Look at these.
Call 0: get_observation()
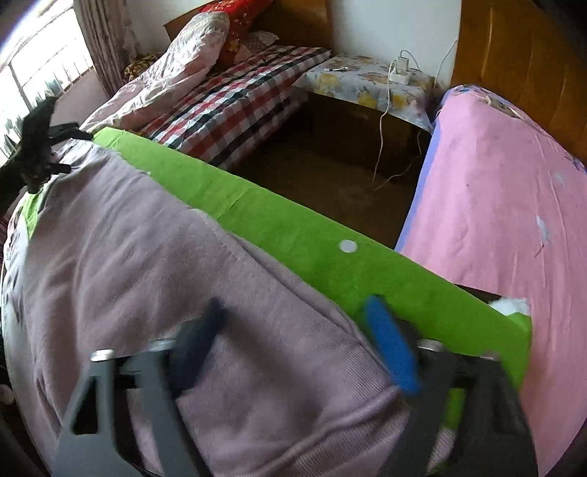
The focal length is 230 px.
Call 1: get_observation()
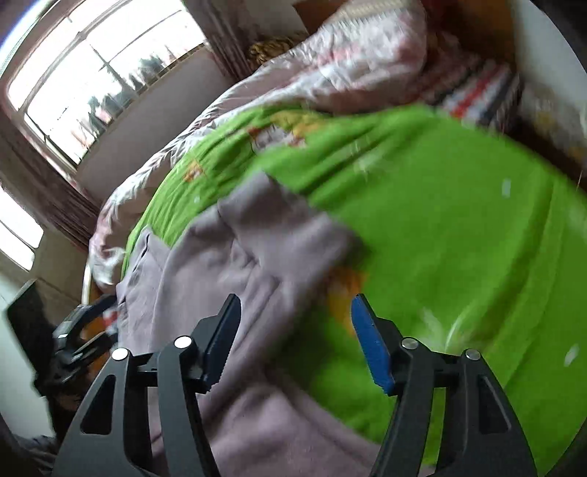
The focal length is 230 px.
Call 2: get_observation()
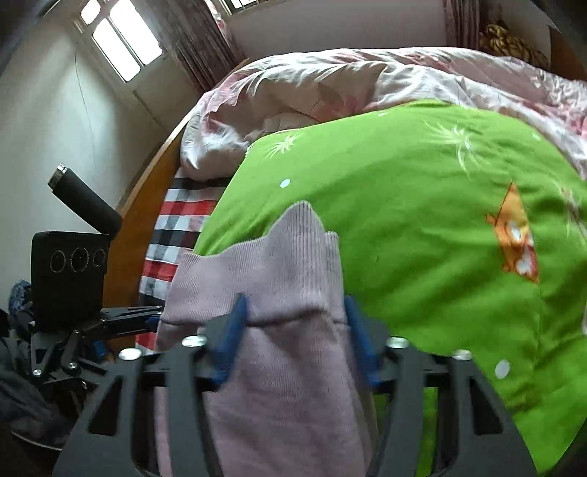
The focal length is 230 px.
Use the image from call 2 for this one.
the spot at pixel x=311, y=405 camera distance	8.2 cm
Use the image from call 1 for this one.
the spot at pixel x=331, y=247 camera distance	16.8 cm
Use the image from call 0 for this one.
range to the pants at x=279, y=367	10.4 cm
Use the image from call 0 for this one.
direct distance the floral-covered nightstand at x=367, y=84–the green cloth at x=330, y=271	81.9 cm
